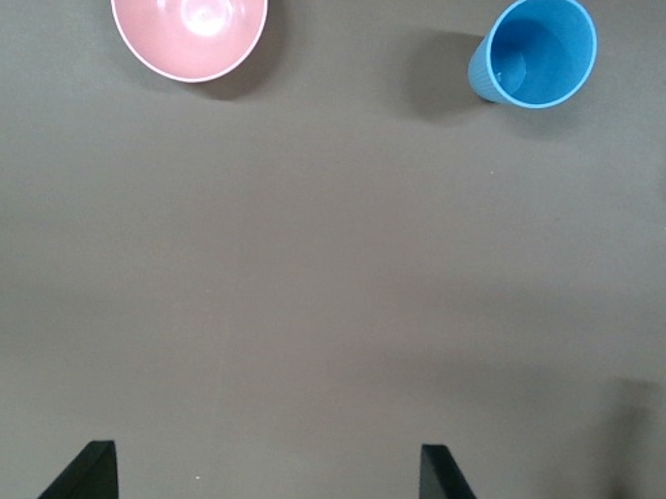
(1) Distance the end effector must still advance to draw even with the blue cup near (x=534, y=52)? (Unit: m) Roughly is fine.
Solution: 0.33 m
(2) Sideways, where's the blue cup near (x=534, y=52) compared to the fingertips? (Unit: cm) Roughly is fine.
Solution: Right: 22 cm
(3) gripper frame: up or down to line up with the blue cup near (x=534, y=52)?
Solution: Up
